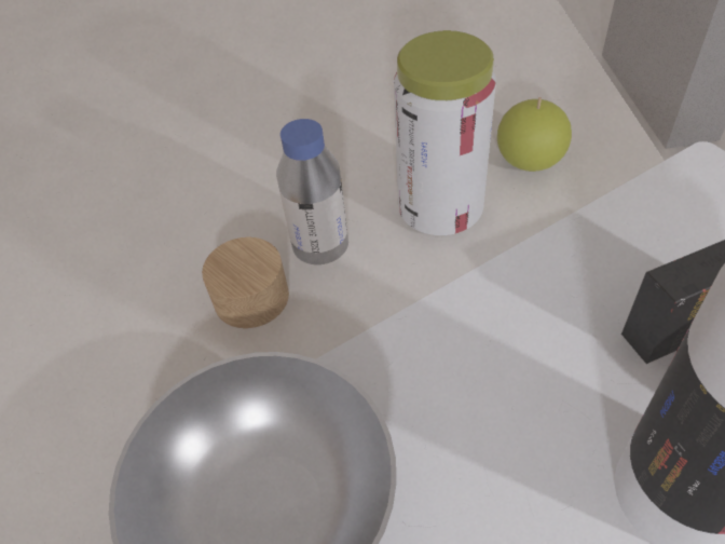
How far is the bottle seen at (312, 193) from me, looking through this camera?
=> about 48.7cm
Which of the jar seen at (442, 130) or the point at (322, 538) is the shorter distance from the camera?
=> the point at (322, 538)
Which is further into the scene, the point at (269, 365) or the point at (502, 141)?
=> the point at (502, 141)
Compute the depth of the cylinder seen at (246, 282) in camera coordinates.
=> about 49.1cm
How far away from the viewer does the point at (3, 238) sit?
=> about 59.2cm
